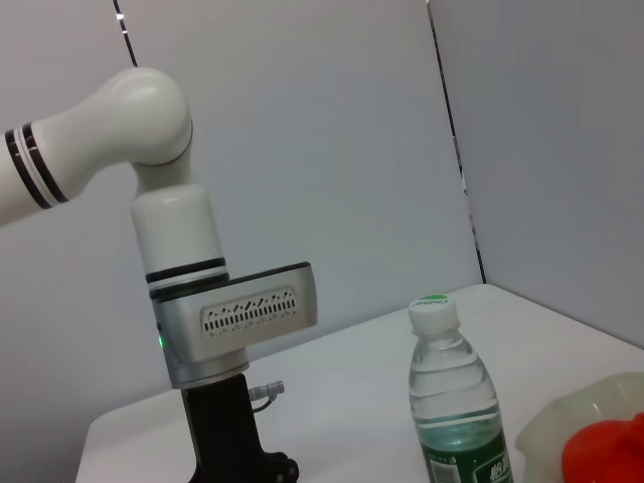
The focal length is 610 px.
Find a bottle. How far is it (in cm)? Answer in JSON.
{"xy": [453, 403], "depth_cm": 41.2}
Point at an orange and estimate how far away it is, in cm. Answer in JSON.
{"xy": [609, 454], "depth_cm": 40.7}
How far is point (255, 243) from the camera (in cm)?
83.8
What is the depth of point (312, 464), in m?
0.58
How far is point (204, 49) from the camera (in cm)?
77.1
